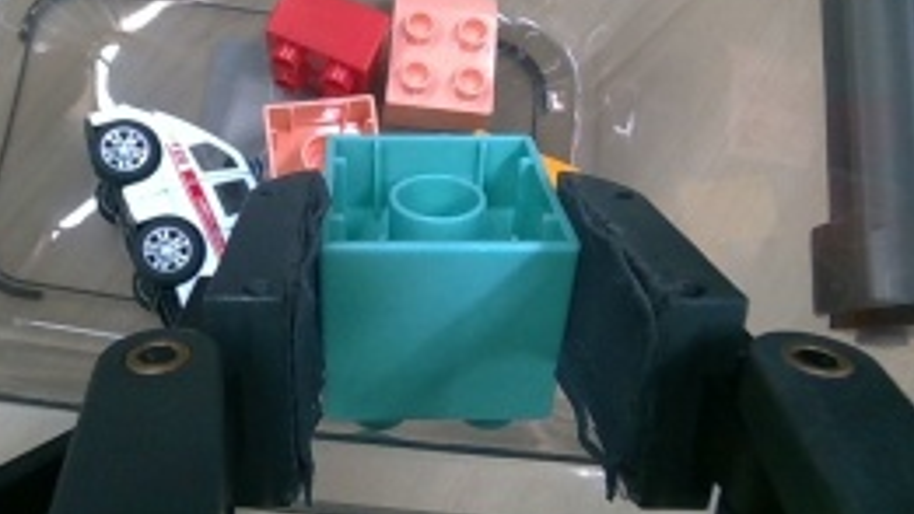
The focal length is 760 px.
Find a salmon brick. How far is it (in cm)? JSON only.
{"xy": [442, 50], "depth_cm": 22.9}
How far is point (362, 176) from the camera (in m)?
0.138
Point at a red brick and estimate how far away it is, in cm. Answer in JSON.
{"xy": [327, 36], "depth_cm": 21.5}
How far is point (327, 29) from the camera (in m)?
0.216
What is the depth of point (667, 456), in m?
0.078
